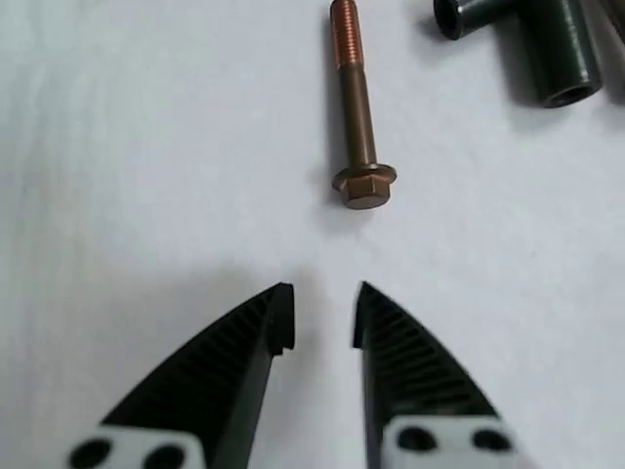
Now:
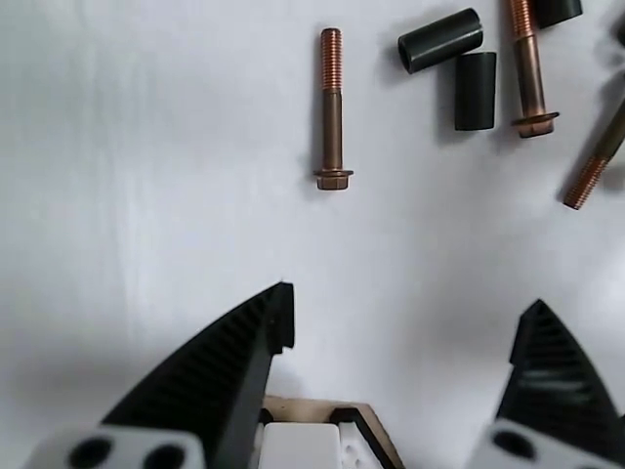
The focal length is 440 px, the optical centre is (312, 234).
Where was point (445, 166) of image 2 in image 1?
[538, 156]
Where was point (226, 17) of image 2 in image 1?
[208, 5]
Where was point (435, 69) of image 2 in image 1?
[490, 32]
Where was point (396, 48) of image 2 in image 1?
[432, 14]
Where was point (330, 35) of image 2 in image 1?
[342, 5]
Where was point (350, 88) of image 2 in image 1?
[376, 67]
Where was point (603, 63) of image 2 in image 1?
out of view
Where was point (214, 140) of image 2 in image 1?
[189, 151]
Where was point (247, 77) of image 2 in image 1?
[235, 69]
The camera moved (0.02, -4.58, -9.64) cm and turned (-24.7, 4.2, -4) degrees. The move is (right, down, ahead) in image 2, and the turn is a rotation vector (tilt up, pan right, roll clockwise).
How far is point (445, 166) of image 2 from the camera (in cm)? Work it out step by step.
Match in image 1: (538, 156)
Lens distortion: small
Corrected for the turn = (538, 156) rotated by (24.7, -4.2, 4) degrees = (548, -44)
Shift in y = -44 - 166 = -210 px
Pixels from centre = -44 - 234 = -278 px
Depth = (focal length * move down - pixels from centre * move ahead) / shift = (440 * (-4.58) - (-278) * (-9.64)) / (-210) = (-2015.2 - 2679.92) / (-210) = -4695.12 / (-210) = 22.4 cm
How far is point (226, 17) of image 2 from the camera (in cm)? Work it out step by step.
Match in image 1: (208, 5)
Lens distortion: small
Corrected for the turn = (208, 5) rotated by (24.7, -4.2, 4) degrees = (149, -360)
Shift in y = -360 - 17 = -377 px
Pixels from centre = -360 - 234 = -594 px
Depth = (focal length * move down - pixels from centre * move ahead) / shift = (440 * (-4.58) - (-594) * (-9.64)) / (-377) = (-2015.2 - 5726.16) / (-377) = -7741.36 / (-377) = 20.5 cm
